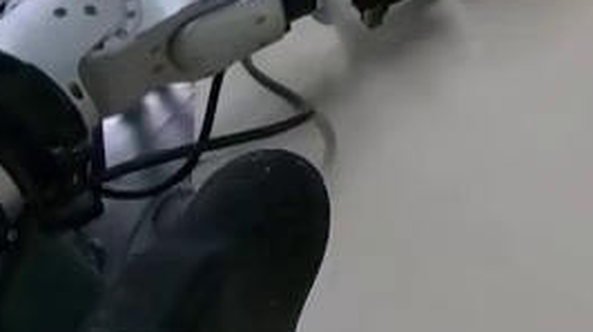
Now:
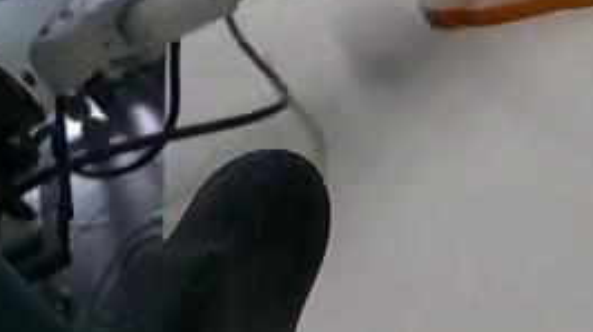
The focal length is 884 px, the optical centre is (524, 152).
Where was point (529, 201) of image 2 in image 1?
[554, 154]
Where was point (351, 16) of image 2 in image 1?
out of view
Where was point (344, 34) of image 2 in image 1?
out of view
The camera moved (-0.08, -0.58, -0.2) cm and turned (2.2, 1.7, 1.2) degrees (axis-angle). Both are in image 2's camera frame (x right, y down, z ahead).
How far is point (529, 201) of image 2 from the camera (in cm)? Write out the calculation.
Same point in image 1: (554, 154)
Lens distortion: small
Corrected for the turn = (554, 154) rotated by (-2.2, -1.7, -1.2) degrees = (528, 188)
Disparity in y = 188 - 201 = -13 px
Pixels from centre = 188 - 152 = 36 px
Depth = (focal length · move down - pixels from centre · move ahead) / disparity = (884 · (-0.58) - 36 · (-0.2)) / (-13) = (-512.72 - (-7.2)) / (-13) = -505.52 / (-13) = 38.9 cm
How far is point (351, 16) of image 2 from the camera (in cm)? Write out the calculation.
Same point in image 1: out of view, so can't triangulate
Depth by eye ≈ 58.0 cm
